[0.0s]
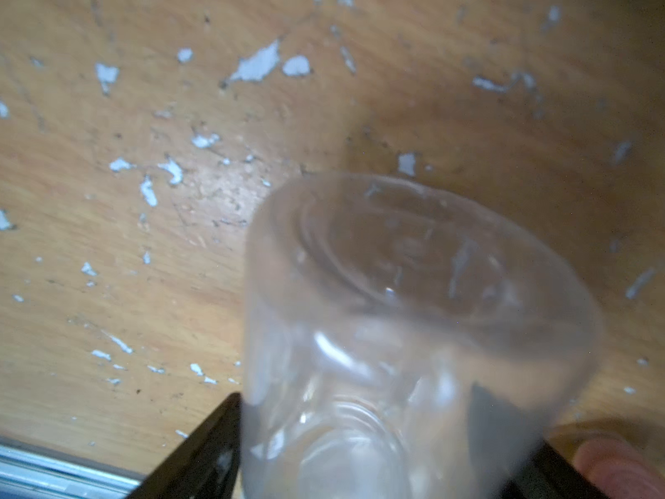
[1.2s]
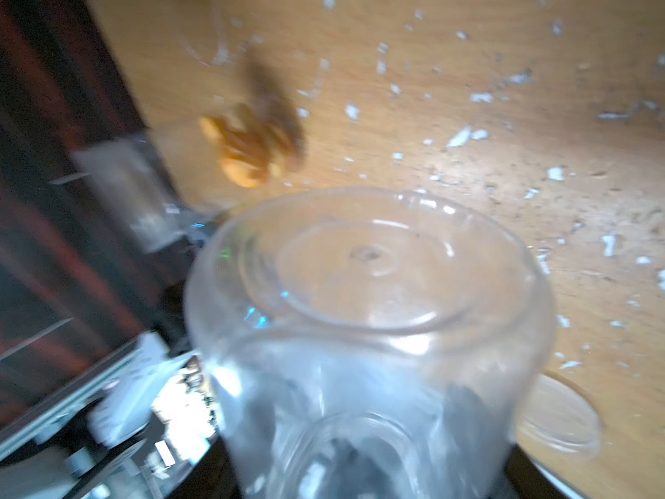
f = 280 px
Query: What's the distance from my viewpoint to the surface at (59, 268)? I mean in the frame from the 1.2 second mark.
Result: 56.5cm
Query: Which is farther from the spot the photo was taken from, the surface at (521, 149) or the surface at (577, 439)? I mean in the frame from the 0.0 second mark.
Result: the surface at (577, 439)
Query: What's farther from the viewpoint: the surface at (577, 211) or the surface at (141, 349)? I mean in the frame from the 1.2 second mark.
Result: the surface at (141, 349)
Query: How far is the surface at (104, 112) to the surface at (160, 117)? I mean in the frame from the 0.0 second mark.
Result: 1.6cm
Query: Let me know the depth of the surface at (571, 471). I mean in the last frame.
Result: 20.0cm
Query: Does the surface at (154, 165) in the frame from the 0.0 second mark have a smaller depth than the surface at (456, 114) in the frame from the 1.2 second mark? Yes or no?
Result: yes
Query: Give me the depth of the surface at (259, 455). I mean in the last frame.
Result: 8.3cm
